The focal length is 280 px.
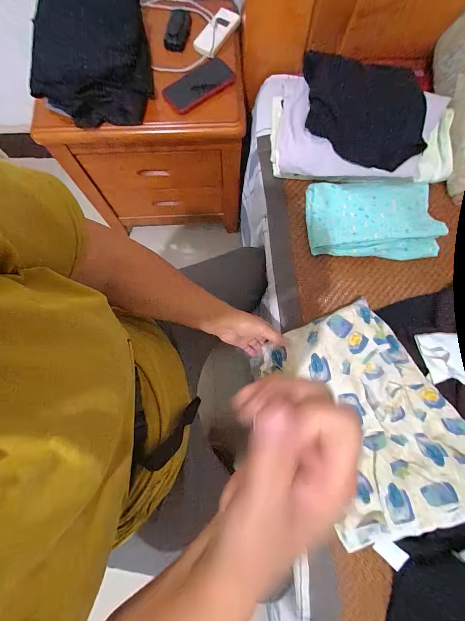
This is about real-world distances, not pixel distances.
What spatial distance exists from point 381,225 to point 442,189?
0.213 metres

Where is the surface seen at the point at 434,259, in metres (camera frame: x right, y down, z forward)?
(0.405, -0.103, 0.557)

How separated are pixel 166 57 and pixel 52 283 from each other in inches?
28.27

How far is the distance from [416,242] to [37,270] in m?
0.600

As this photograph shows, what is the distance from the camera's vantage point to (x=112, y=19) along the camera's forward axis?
0.606 metres

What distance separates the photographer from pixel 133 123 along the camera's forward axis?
63.7cm

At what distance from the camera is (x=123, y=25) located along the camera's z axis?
603 millimetres

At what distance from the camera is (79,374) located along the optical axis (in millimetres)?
190

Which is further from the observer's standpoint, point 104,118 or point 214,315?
point 104,118

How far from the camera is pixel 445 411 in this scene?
0.437 metres

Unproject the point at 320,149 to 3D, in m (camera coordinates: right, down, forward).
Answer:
(0.158, -0.287, 0.496)

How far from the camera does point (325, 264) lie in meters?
0.555

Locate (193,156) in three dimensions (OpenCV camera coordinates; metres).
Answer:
(-0.100, -0.398, 0.717)

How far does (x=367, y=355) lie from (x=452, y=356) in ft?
0.390

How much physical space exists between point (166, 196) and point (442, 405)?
0.872 metres

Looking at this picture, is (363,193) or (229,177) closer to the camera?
(363,193)

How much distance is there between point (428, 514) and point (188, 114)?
2.829 ft

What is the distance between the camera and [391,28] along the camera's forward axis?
57.0 cm

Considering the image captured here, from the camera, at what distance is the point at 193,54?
25.21 inches

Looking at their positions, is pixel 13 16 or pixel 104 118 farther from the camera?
pixel 13 16

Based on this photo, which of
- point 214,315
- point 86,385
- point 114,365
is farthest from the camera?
point 214,315

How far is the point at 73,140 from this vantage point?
645 mm

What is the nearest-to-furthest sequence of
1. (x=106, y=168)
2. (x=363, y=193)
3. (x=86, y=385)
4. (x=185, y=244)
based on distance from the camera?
1. (x=86, y=385)
2. (x=363, y=193)
3. (x=106, y=168)
4. (x=185, y=244)
